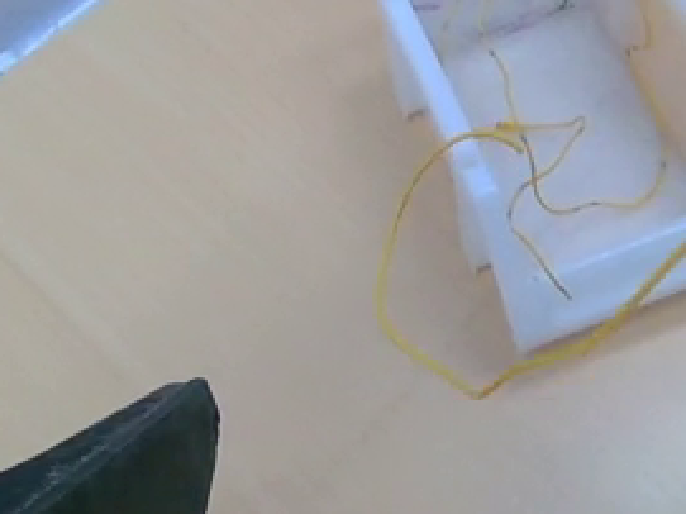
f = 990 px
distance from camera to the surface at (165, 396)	14.1cm
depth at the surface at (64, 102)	51.0cm
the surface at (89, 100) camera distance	50.9cm
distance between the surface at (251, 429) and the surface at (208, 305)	6.2cm
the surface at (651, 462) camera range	37.4cm
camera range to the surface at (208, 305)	44.1cm
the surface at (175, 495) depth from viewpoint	13.9cm
